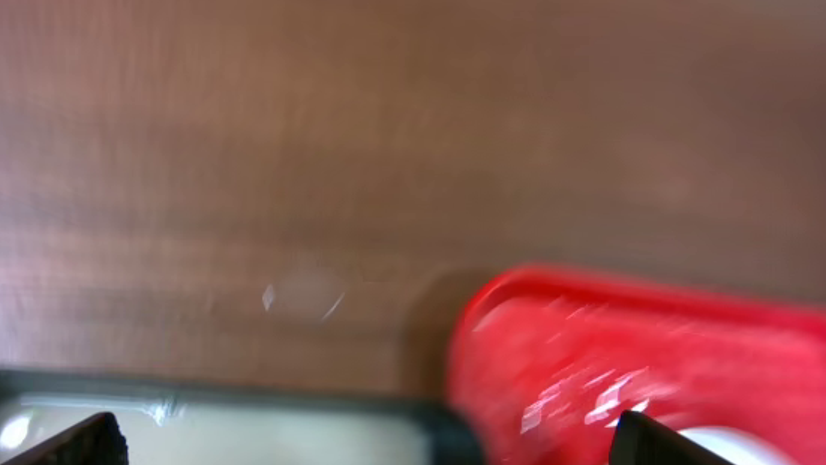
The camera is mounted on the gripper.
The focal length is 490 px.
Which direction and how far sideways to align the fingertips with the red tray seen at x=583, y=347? 11.2 centimetres to the right.
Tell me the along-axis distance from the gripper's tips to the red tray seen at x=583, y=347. About 13.9 centimetres.
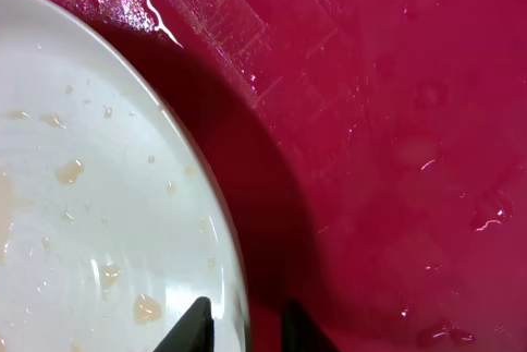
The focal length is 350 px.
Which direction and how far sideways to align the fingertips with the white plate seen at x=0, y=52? 8.2 centimetres to the left.
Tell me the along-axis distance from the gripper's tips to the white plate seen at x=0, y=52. About 5.1 centimetres.
